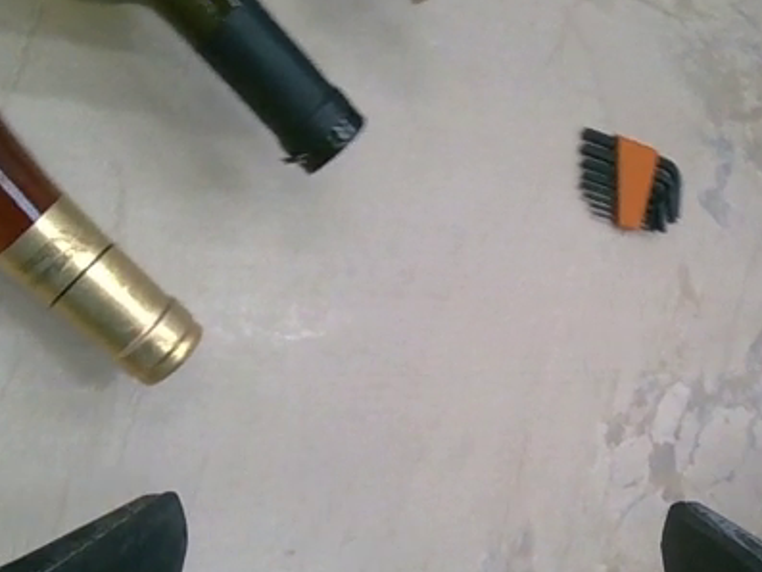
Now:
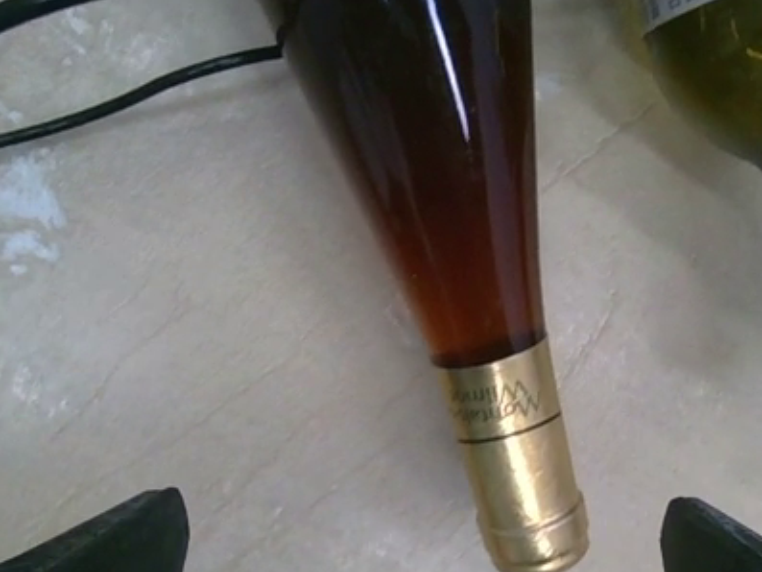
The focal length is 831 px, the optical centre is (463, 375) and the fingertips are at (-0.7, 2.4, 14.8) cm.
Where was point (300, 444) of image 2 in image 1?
out of view
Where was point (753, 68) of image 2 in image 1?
out of view
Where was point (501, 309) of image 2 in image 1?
[13, 188]
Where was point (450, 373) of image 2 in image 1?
[6, 255]
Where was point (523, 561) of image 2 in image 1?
[158, 361]
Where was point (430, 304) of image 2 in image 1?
out of view
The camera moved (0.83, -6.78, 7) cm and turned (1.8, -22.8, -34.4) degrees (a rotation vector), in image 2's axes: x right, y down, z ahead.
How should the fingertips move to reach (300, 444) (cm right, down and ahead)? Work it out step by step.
In image 1: out of view, so can't triangulate
Estimated depth: about 24.9 cm
Right of the camera = (x - centre x) * depth / focal length = (300 - 463) * 24.9 / 831 = -4.9 cm
Down from the camera = (y - centre y) * depth / focal length = (444 - 375) * 24.9 / 831 = 2.1 cm
Offset = (right, down, depth) - fingertips = (-4.9, 2.1, 24.9) - (-0.7, 2.4, 14.8) = (-4.2, -0.3, 10.1) cm
Would closing now pinch that exact spot? no
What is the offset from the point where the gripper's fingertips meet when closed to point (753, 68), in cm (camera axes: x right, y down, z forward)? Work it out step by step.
In image 1: out of view, so can't triangulate
Estimated depth: about 17.8 cm
Right of the camera = (x - centre x) * depth / focal length = (753 - 463) * 17.8 / 831 = 6.2 cm
Down from the camera = (y - centre y) * depth / focal length = (68 - 375) * 17.8 / 831 = -6.6 cm
Offset = (right, down, depth) - fingertips = (6.2, -6.6, 17.8) - (-0.7, 2.4, 14.8) = (6.9, -9.0, 3.0) cm
Would closing now pinch that exact spot? no
